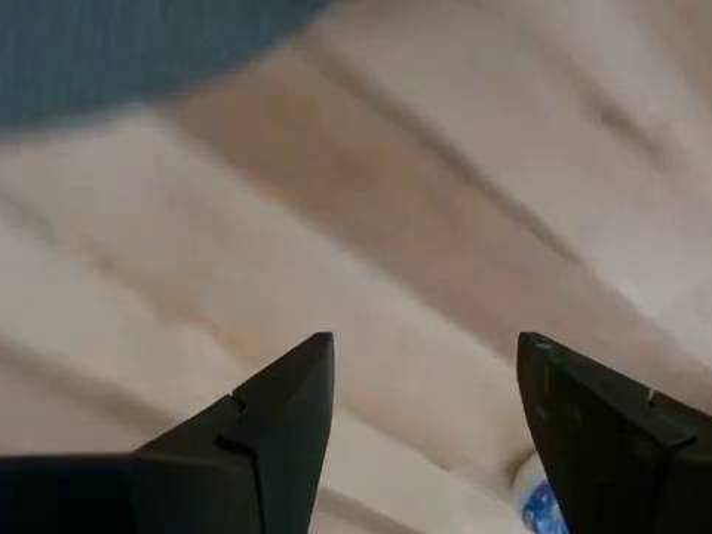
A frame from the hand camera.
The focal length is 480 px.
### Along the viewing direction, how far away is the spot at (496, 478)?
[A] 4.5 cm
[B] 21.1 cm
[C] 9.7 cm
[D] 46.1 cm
[B]

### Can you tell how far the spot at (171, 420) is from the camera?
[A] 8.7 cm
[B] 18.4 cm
[B]

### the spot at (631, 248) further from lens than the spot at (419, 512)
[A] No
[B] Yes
[A]

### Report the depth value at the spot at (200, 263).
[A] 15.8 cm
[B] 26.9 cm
[A]

